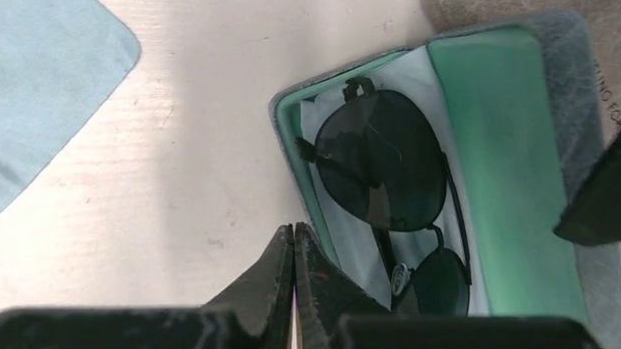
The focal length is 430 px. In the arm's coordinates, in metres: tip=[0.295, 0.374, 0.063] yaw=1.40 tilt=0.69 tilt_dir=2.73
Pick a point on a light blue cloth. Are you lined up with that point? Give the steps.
Light blue cloth: at (5, 53)
Spot straight below the gripper: (268, 198)
Offset right in the picture ≈ -0.098 m
Offset up in the picture ≈ 0.061 m
Picture right, in the arm's axes = (cos(yaw), sin(yaw)) = (cos(1.40), sin(1.40)) = (0.170, 0.985)
Picture up, in the arm's axes = (-sin(yaw), cos(yaw)) = (-0.985, 0.170)
Move = offset right * picture right + offset up * picture up = -0.098 * (0.170, 0.985) + 0.061 * (-0.985, 0.170) = (-0.077, -0.086) m
New position = tip + move = (0.295, 0.374) + (-0.077, -0.086) = (0.218, 0.288) m
Length of the move = sqrt((-0.077)^2 + (-0.086)^2) = 0.115 m
Lined up (within 0.02 m)? 0.115 >= 0.02, so no
